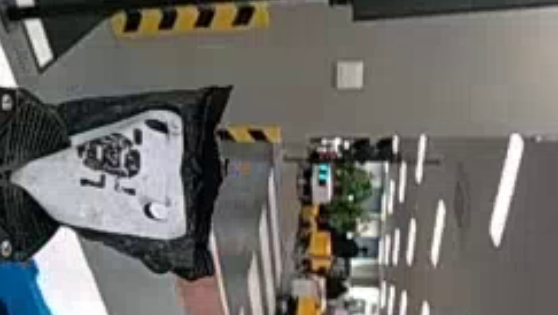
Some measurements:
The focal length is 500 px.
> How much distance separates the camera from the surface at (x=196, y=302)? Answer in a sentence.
Measured from the camera, the surface at (x=196, y=302) is 4.0 meters away.
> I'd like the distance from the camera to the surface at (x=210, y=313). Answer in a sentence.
The surface at (x=210, y=313) lies at roughly 4.4 meters from the camera.
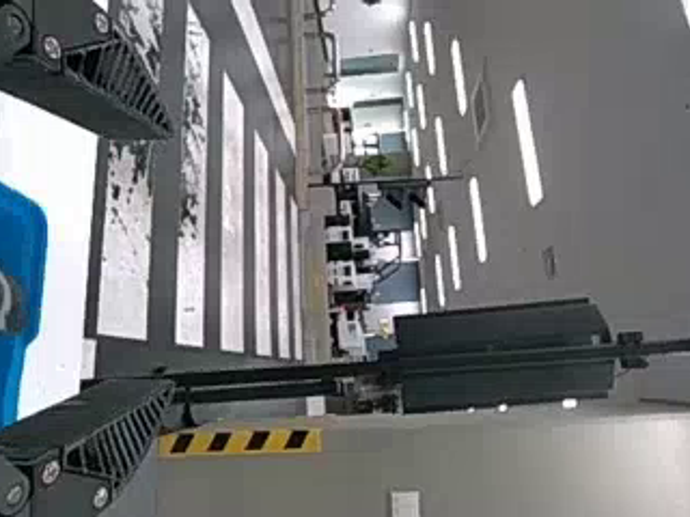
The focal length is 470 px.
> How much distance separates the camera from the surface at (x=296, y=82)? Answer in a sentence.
Measured from the camera, the surface at (x=296, y=82) is 7.1 meters away.
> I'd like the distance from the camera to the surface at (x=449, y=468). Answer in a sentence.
The surface at (x=449, y=468) lies at roughly 2.1 meters from the camera.
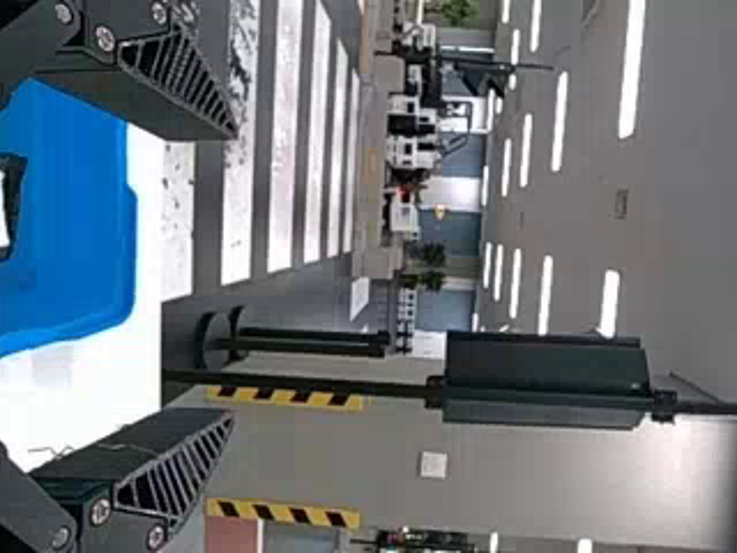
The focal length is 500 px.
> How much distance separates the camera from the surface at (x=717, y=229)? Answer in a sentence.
Measured from the camera, the surface at (x=717, y=229) is 2.7 meters away.
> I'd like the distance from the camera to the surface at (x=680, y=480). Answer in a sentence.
The surface at (x=680, y=480) lies at roughly 2.3 meters from the camera.
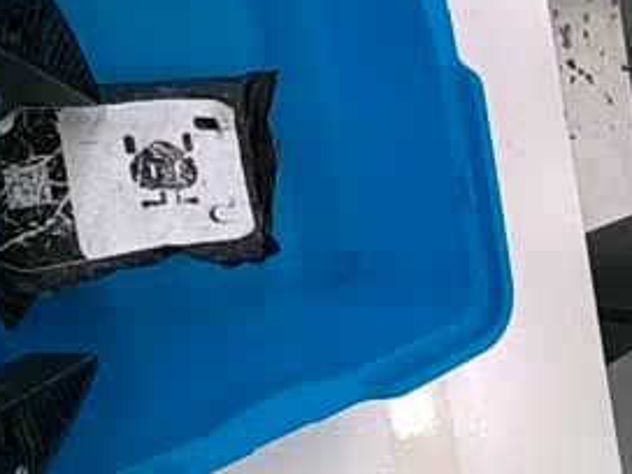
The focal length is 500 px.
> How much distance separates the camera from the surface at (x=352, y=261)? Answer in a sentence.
Measured from the camera, the surface at (x=352, y=261) is 0.3 meters away.
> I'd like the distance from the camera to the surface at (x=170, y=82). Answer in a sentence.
The surface at (x=170, y=82) lies at roughly 0.2 meters from the camera.
